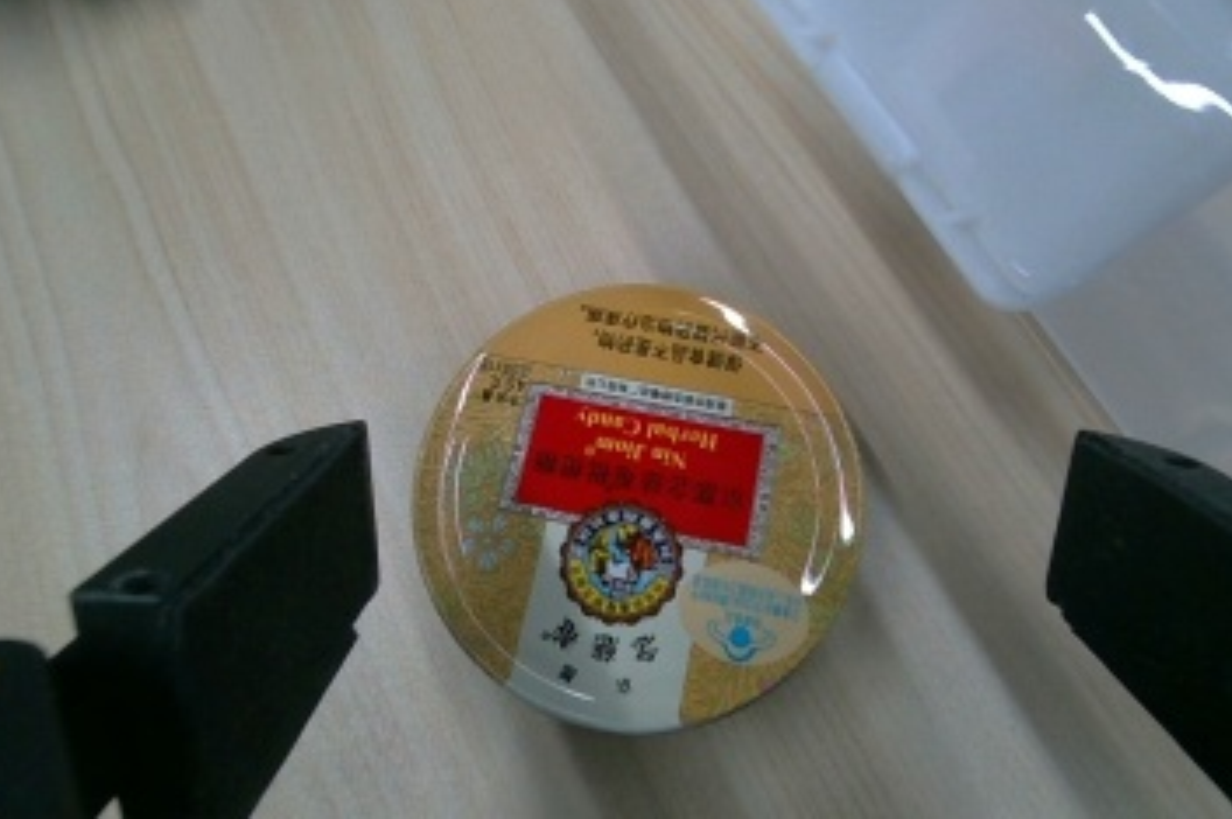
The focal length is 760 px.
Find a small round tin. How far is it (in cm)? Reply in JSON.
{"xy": [638, 467], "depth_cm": 12.0}
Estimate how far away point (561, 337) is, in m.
0.13
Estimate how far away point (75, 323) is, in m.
0.16
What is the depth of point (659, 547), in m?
0.12
